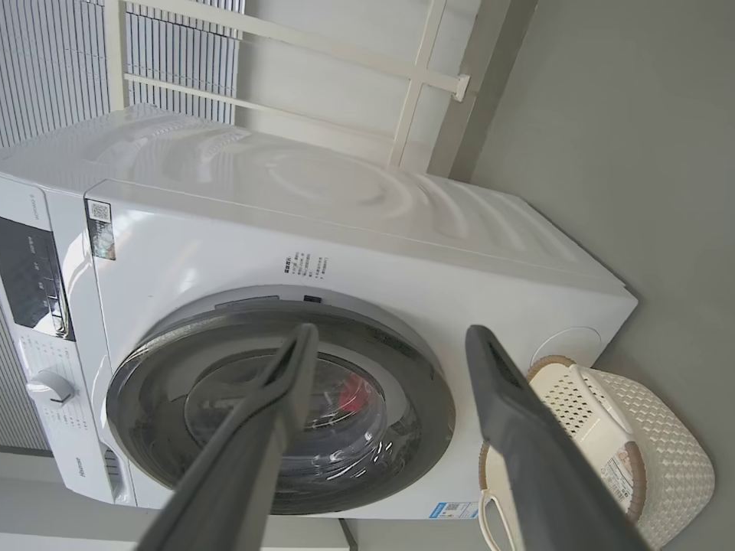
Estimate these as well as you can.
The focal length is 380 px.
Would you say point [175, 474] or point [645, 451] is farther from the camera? point [175, 474]
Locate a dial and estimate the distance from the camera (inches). [52, 386], 19.3 inches
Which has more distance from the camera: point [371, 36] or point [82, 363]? point [371, 36]
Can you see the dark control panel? yes
